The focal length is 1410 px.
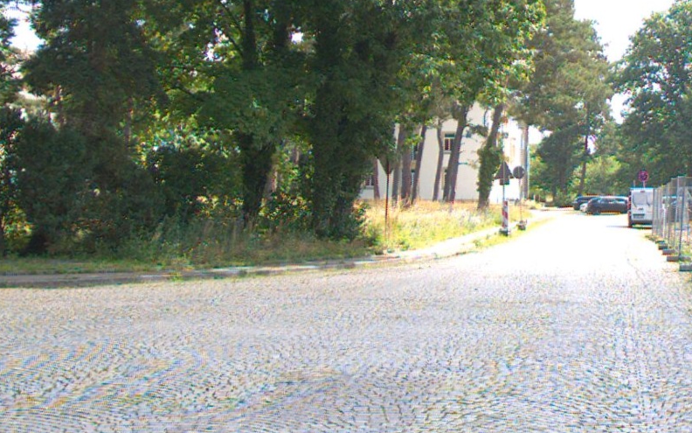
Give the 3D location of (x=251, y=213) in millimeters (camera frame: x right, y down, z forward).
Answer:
(-2562, -79, 39215)

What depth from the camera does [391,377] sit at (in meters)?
11.7

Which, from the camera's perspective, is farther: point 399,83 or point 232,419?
point 399,83

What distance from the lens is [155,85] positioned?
33.4m

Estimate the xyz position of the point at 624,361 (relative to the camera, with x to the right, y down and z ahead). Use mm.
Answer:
(2582, 1291, 12960)

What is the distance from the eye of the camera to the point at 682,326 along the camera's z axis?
674 inches

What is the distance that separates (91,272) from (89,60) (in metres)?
7.11

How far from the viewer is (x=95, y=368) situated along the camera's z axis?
12.8 metres

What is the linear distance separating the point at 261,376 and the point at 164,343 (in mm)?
2878

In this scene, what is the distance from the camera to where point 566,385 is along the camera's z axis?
1136cm

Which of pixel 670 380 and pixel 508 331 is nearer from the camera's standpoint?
pixel 670 380

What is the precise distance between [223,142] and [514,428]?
30817mm

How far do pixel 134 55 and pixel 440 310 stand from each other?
16911 millimetres

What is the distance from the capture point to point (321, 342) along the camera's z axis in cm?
1467

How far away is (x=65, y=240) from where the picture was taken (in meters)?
33.1

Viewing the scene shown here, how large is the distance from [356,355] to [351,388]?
6.72 feet

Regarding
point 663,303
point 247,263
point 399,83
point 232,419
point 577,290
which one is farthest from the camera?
point 399,83

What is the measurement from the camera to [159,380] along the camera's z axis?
12031 mm

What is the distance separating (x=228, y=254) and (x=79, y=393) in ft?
69.1

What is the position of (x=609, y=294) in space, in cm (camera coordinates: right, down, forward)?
(411, 117, 2178)

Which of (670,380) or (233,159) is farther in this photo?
(233,159)

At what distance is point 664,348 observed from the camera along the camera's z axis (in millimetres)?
14334

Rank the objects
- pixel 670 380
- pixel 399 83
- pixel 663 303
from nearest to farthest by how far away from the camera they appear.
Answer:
pixel 670 380 → pixel 663 303 → pixel 399 83
